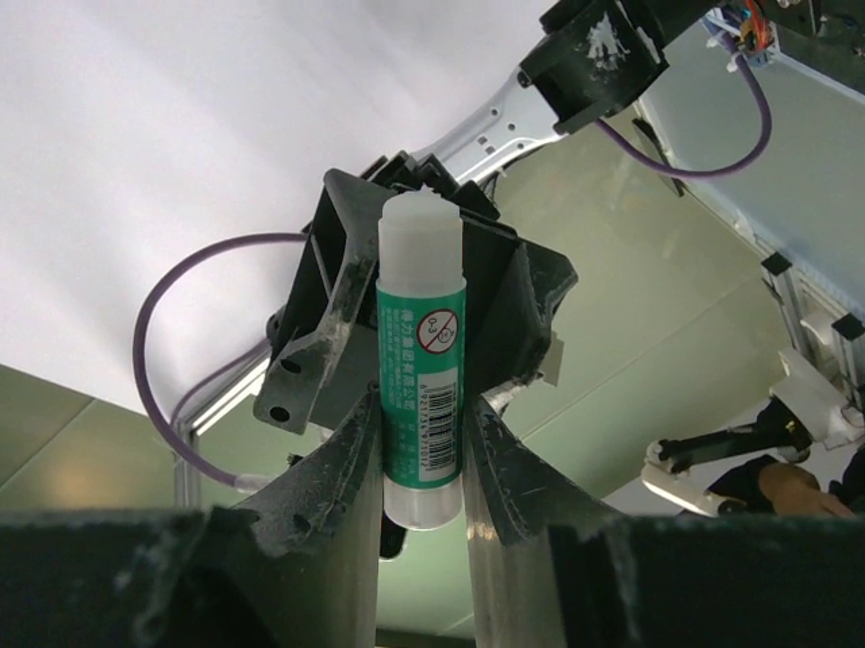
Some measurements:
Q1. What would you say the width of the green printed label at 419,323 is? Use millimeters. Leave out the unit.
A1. 18

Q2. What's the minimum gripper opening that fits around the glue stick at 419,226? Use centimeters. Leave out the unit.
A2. 1.8

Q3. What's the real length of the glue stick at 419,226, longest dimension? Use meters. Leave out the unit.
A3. 0.075

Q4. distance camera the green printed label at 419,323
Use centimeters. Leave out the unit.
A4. 11.8

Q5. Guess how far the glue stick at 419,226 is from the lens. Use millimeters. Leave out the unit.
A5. 112

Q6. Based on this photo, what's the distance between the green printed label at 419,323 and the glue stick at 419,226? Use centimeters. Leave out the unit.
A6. 2.0

